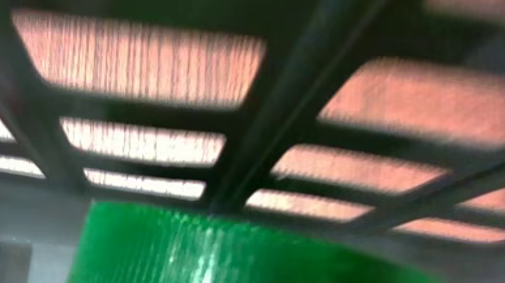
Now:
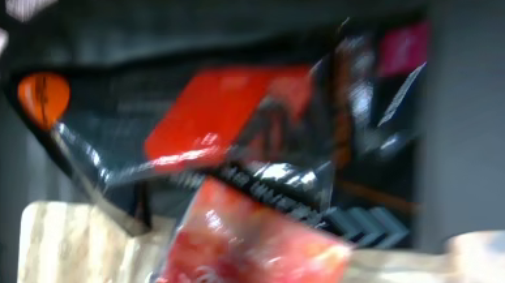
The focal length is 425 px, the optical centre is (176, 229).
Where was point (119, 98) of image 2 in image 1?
out of view
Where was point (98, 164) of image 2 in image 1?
out of view
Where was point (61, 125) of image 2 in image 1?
out of view
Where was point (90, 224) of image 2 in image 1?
out of view
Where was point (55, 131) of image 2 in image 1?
out of view
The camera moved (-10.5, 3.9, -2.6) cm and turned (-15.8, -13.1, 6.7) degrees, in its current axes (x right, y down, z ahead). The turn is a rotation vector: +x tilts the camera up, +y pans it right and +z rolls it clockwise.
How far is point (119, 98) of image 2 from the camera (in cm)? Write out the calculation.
Same point in image 1: out of view, so can't triangulate
Depth ≈ 14.3 cm
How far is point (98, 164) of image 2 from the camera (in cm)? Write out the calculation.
Same point in image 1: out of view, so can't triangulate
Depth ≈ 14.0 cm
